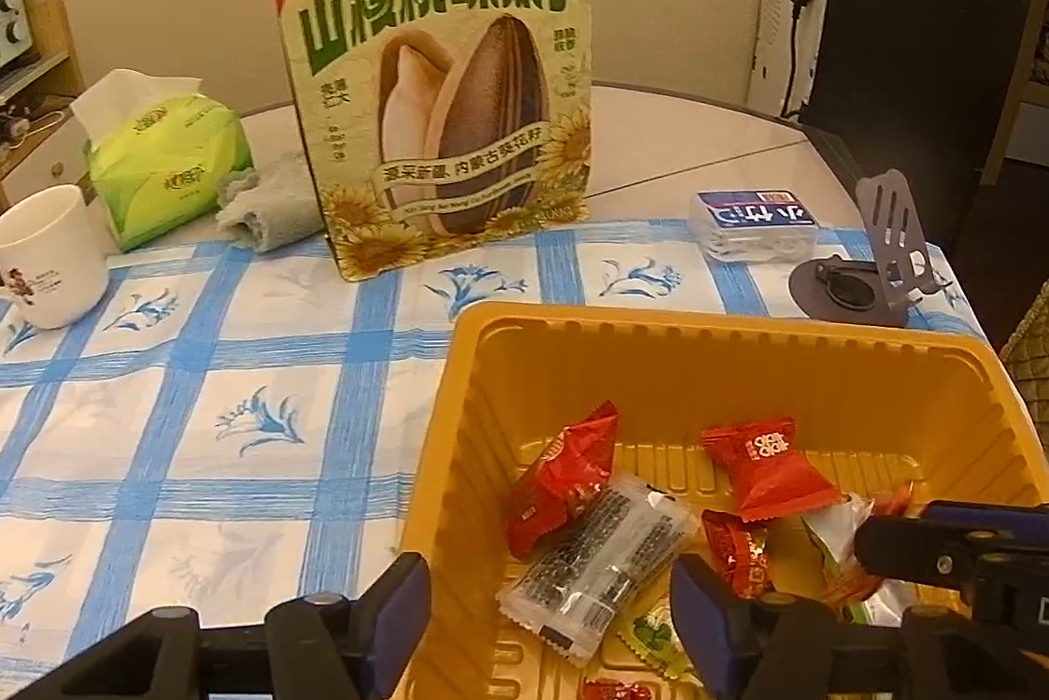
Measured lengthwise in real life, which is shorter, the red candy at column 560, row 483 or the large sunflower-seed bag at column 431, row 7?
red candy

To bring the large sunflower-seed bag at column 431, row 7 to the red packet at column 737, row 547, is the motion to the right or to the left in the image?
right

I need the orange tray at column 887, row 407 at the large sunflower-seed bag at column 431, row 7. Do I move it left or right in the picture?
left

To get to the red candy at column 560, row 483, must the orange tray at column 887, row 407 move right or left in the picture?
left

Which way, left or right, should the red candy at column 560, row 483 be dragged across the image to reach the white mug at column 47, row 255?
left

Looking at the frame, which way is the red packet at column 737, row 547 from the large sunflower-seed bag at column 431, row 7, up or down?
down

Which is it in the photo: is the red candy at column 560, row 483 up or down from the large sunflower-seed bag at column 431, row 7?
down

